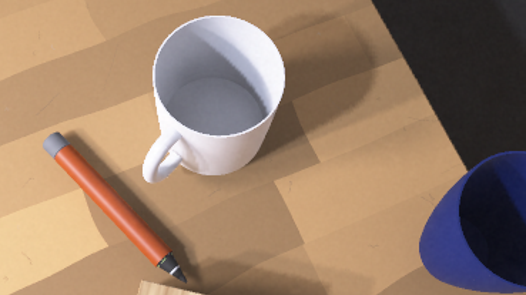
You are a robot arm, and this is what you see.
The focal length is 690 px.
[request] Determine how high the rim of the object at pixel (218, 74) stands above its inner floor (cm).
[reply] 9.2 centimetres
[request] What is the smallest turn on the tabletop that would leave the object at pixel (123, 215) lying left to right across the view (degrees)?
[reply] 44°
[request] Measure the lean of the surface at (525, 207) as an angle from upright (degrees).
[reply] 8°
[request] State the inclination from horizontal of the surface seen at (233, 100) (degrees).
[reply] 0°
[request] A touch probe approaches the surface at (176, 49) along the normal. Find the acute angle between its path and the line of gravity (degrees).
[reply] 89°
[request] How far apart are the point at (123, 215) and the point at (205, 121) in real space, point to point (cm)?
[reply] 9.5 centimetres
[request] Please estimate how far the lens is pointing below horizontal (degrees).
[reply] 71°
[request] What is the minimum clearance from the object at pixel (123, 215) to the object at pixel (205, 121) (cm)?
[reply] 2.8 centimetres
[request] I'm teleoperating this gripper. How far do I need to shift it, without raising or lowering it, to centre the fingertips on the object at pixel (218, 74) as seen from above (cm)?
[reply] 18.3 centimetres
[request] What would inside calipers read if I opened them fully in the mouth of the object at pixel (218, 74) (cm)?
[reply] 8.0 centimetres
